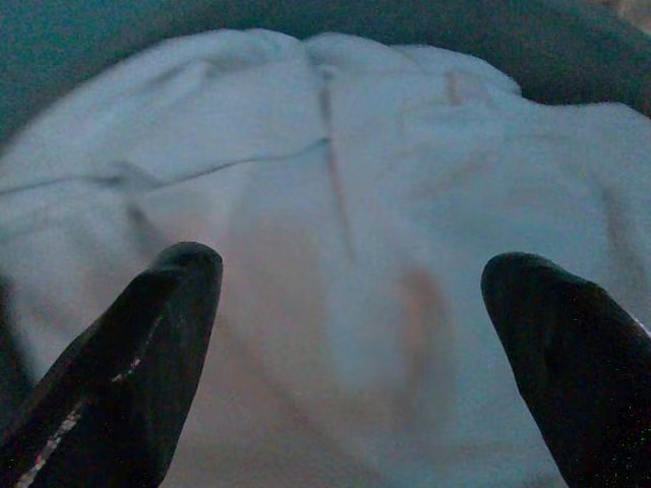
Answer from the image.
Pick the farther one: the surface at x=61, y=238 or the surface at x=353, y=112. The surface at x=353, y=112
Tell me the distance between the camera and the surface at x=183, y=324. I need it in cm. 7.4 cm
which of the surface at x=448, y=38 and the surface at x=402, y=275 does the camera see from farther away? The surface at x=448, y=38
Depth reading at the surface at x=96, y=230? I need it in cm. 13.2 cm
